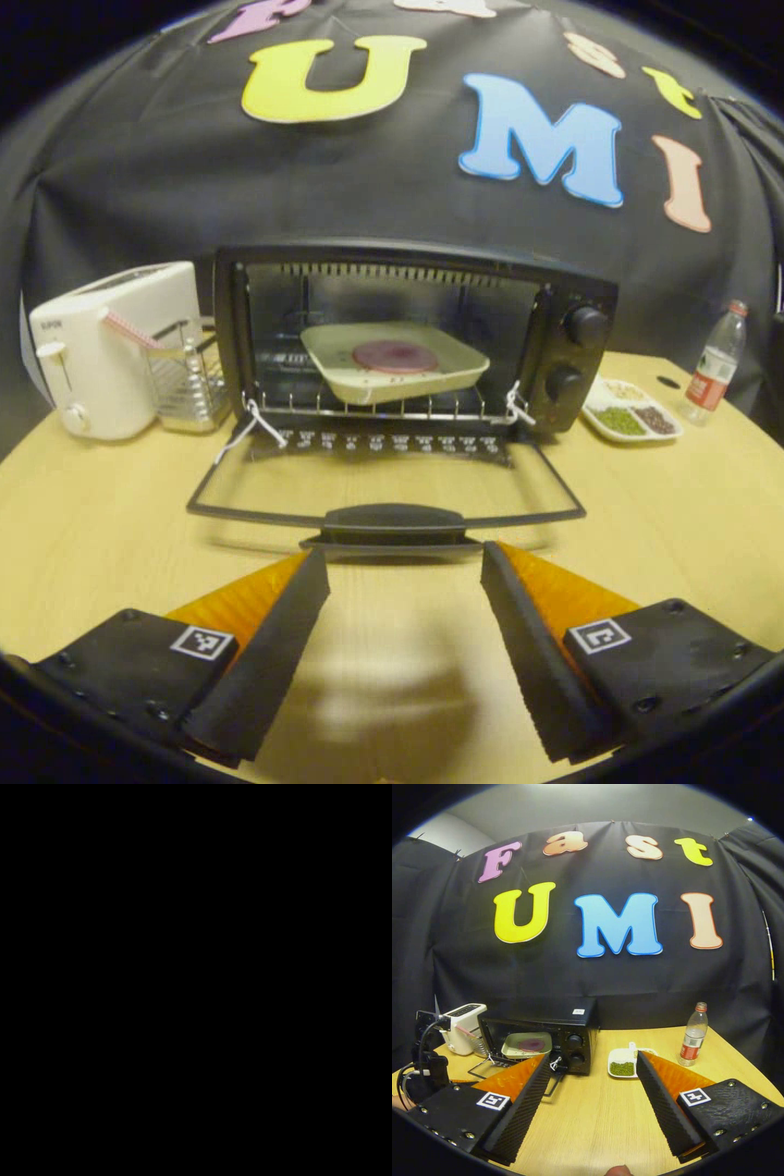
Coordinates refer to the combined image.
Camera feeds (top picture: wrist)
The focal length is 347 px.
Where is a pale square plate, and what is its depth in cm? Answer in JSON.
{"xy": [363, 389], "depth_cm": 27.0}
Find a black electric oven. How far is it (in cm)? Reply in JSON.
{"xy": [569, 327], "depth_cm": 27.5}
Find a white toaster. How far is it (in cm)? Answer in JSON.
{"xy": [106, 349], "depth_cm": 24.2}
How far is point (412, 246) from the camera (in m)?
0.240
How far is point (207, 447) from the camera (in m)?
0.318
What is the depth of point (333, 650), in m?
0.152
